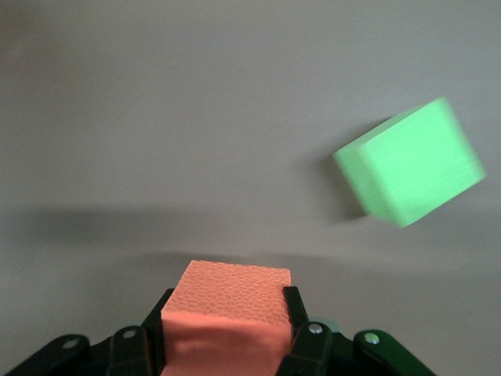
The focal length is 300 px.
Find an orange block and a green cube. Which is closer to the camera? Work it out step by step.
Orange block: pixel (225, 317), depth ≈ 12.2 cm
Green cube: pixel (416, 160), depth ≈ 19.0 cm
Compare the depths: 12.2 < 19.0
Closer: orange block
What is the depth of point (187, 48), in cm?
24.8
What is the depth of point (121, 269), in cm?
25.6
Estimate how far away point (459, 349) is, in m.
0.252
